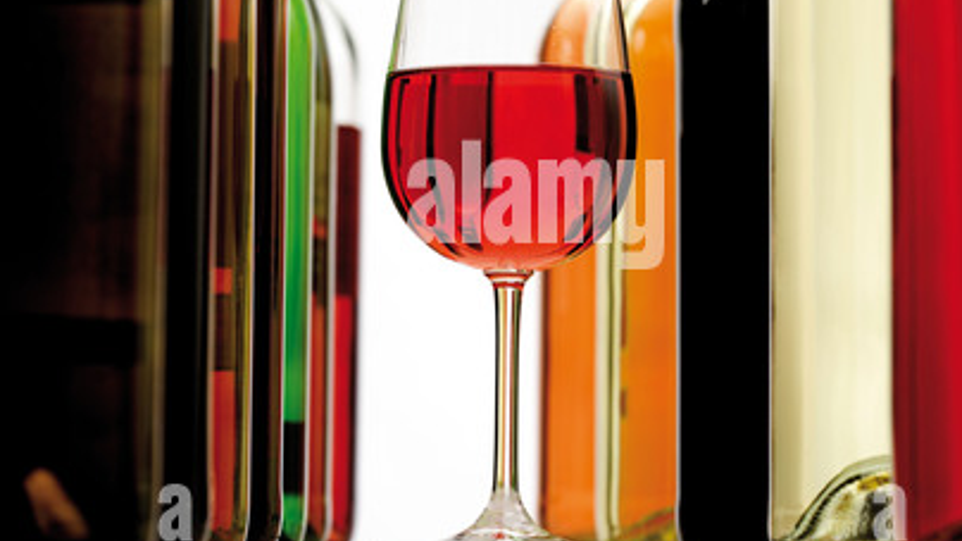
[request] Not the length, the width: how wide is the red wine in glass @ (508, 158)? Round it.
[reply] 8 cm
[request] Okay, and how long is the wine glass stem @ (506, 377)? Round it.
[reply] 8 cm
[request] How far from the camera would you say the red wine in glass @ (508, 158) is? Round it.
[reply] 83 cm
